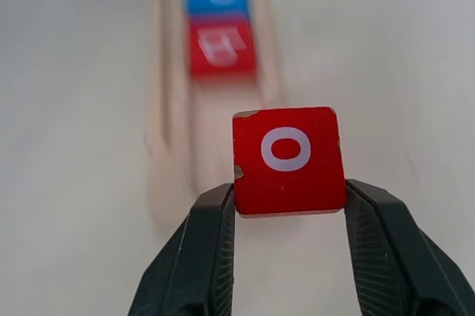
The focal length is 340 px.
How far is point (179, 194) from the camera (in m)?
0.162
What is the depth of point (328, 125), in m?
0.105
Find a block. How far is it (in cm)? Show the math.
Position in the image: (286, 148)
Endpoints: (234, 164), (341, 158)
Size in the image = sqrt((341 - 234)^2 + (164 - 158)^2) = 107 px
Physical size: about 3.1 cm
Distance = focal length * physical size / size in the image = 340 * 3.1 / 107 = 9.9 cm
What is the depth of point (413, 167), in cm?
17.4
